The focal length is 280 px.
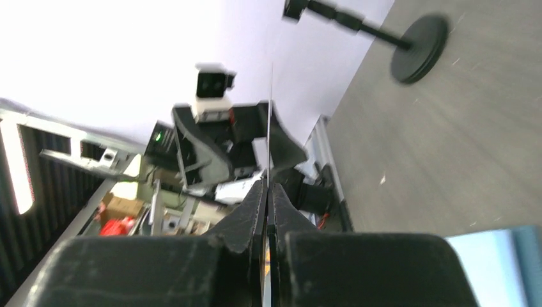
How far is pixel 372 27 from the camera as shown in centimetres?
41.2

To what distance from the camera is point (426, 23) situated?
413mm

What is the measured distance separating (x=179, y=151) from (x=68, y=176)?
395.8 centimetres

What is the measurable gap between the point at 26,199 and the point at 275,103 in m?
3.37

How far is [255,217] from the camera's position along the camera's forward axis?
0.295 ft

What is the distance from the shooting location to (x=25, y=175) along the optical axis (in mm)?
2760

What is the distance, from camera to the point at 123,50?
2.283ft

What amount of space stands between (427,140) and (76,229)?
4.49m

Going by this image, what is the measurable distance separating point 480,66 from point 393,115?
0.497 feet

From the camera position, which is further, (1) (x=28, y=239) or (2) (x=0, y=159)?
(1) (x=28, y=239)

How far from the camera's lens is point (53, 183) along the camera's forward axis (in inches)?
127.08

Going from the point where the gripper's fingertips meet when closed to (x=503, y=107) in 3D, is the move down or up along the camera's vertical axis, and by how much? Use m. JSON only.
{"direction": "up", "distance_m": 0.064}

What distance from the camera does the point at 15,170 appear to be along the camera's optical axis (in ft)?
8.66

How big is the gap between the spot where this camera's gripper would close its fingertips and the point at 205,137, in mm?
171

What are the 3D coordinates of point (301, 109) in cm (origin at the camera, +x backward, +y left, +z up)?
(-79.4, -8.3, 13.1)

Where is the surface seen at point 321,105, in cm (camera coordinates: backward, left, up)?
(-78.8, -13.8, 13.9)

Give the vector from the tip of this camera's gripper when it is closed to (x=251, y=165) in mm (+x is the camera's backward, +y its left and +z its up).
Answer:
(-229, 26, 2)

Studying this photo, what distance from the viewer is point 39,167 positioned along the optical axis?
2.96 meters

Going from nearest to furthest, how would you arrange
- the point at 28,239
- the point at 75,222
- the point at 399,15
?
the point at 399,15 → the point at 28,239 → the point at 75,222

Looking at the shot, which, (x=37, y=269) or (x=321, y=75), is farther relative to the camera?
(x=37, y=269)

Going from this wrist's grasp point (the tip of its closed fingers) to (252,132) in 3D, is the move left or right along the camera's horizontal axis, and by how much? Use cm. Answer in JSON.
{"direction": "left", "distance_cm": 2.4}

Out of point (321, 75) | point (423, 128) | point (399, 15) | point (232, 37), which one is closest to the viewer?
point (423, 128)

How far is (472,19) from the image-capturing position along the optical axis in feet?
1.14

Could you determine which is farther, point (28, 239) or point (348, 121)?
point (28, 239)

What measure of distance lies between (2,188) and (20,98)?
264.7 centimetres

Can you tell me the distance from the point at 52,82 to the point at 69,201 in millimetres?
3564

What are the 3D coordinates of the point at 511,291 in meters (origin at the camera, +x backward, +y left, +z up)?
(-0.209, -0.182, -0.105)
